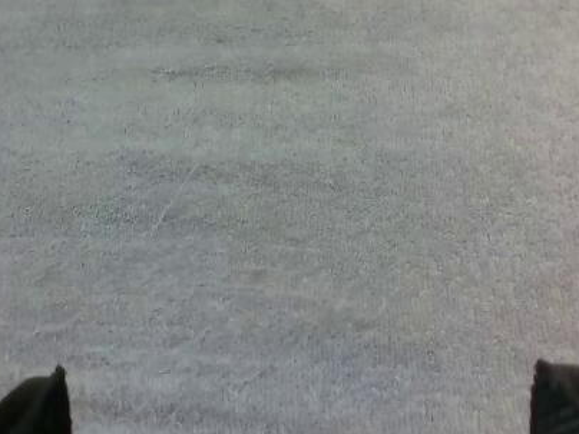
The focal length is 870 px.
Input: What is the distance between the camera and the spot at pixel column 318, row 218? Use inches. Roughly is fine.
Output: 17in
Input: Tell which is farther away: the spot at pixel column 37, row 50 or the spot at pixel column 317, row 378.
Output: the spot at pixel column 37, row 50
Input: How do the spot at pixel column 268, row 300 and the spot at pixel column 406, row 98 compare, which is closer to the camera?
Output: the spot at pixel column 268, row 300
